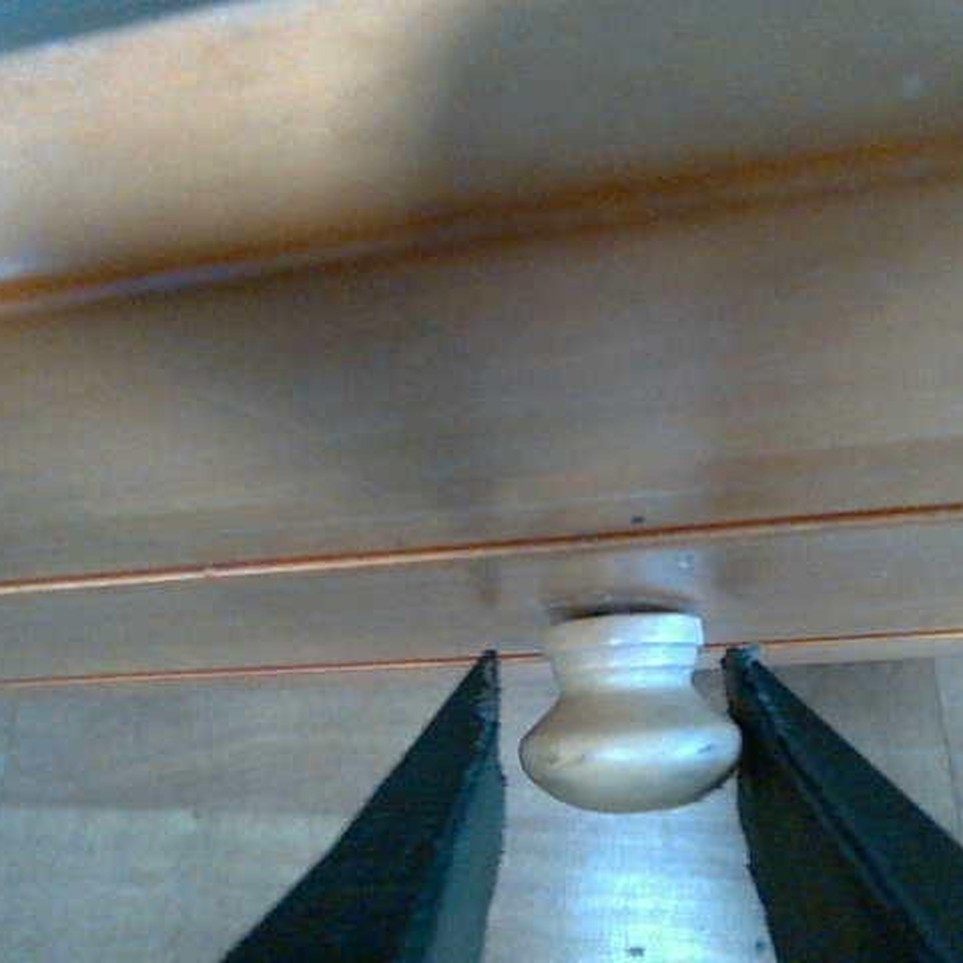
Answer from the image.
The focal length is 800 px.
The picture puts the round drawer knob at (626, 717) at a depth of 8.6 cm.
